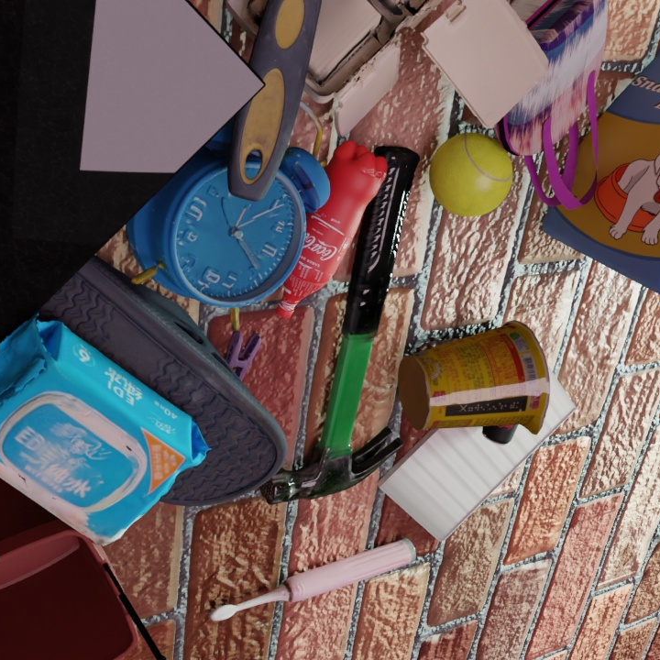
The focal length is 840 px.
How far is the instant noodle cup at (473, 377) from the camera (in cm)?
76.3
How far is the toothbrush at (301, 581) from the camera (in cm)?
83.3
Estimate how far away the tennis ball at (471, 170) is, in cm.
66.0
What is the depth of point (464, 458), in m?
0.873
